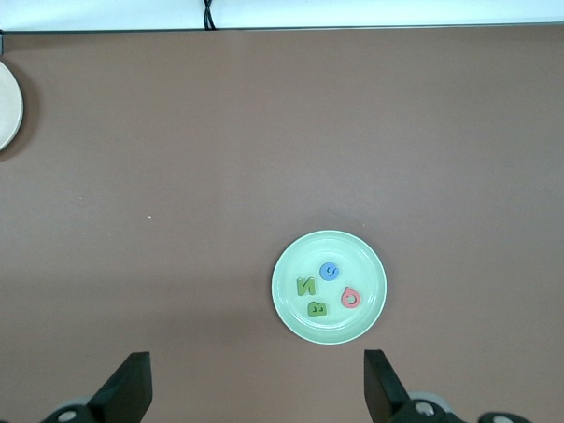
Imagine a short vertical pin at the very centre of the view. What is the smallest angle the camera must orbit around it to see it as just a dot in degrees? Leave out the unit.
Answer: 3
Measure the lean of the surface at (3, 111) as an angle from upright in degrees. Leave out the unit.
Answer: 88
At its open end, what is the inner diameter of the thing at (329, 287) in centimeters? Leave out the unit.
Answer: 19
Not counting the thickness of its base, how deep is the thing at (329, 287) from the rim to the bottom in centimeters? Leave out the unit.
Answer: 2
